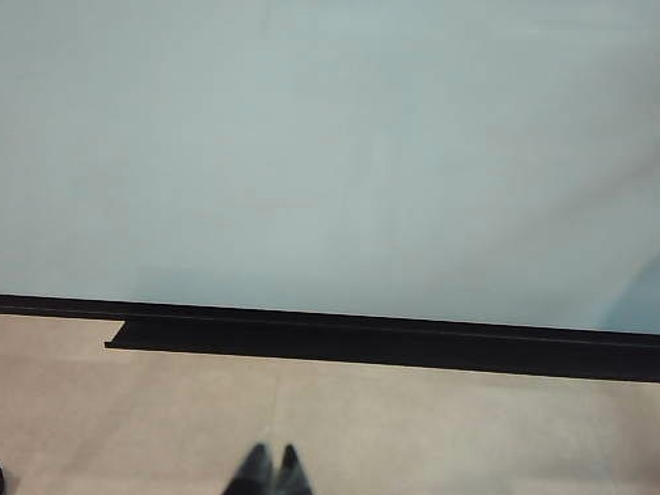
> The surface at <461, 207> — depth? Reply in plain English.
Along the camera's viewing axis, the surface at <461, 207> is 0.549 m out.
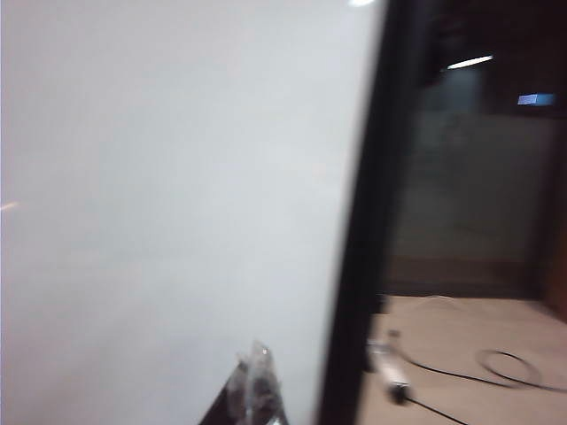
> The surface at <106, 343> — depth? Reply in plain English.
Along the camera's viewing axis, the surface at <106, 343> is 0.315 m out.
